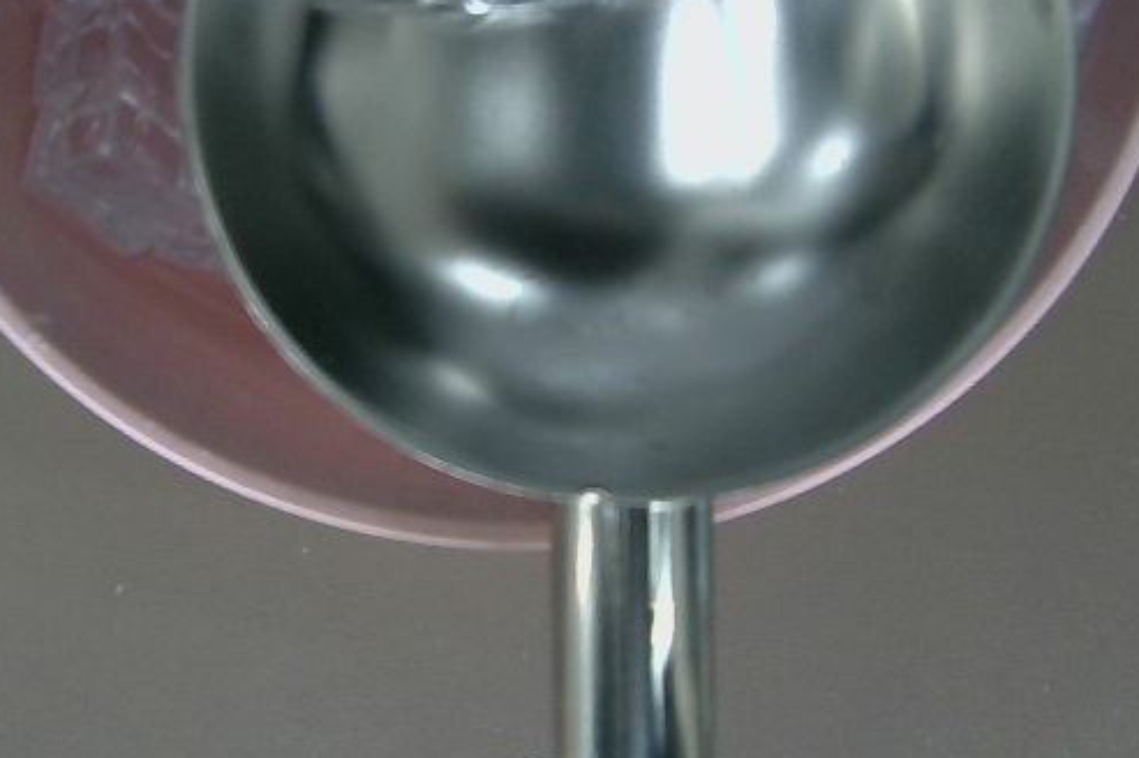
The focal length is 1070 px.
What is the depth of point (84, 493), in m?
0.244
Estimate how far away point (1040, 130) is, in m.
0.112
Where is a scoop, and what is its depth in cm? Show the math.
Location: (629, 257)
Opposite edges: (222, 247), (1038, 247)
Span in pixels = 1038 - 222 = 816 px
Physical span ~ 8.7 cm
Distance = focal length * physical span / span in pixels = 1070 * 8.7 / 816 = 11.4 cm
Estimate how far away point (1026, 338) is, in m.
0.259
